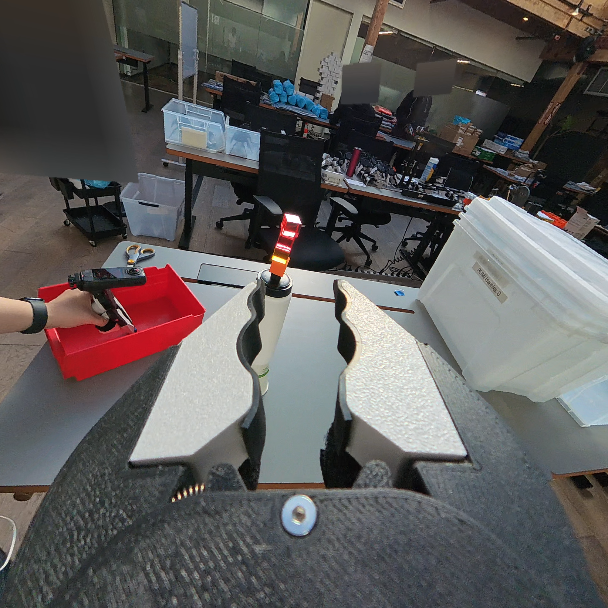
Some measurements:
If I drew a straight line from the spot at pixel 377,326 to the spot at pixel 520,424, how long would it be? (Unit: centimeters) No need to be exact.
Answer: Close to 101 centimeters.
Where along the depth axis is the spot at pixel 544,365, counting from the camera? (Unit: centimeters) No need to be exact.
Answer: It's 79 centimeters away.
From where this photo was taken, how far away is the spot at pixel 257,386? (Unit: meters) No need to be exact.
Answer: 0.08 meters or so.
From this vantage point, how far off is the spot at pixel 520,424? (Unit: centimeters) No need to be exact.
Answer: The spot at pixel 520,424 sits about 85 centimeters away.
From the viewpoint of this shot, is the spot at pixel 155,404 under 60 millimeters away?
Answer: no
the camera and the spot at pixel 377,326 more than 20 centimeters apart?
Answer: no
